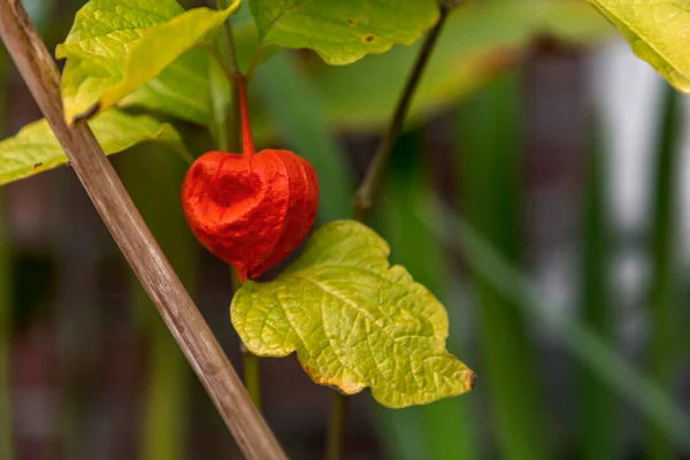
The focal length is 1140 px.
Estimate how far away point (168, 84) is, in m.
0.49
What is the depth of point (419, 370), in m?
0.40
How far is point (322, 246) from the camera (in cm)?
45.0
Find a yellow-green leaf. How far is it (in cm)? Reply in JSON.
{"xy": [354, 320], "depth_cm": 40.4}
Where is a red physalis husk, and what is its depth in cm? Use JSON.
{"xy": [251, 202], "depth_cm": 41.5}
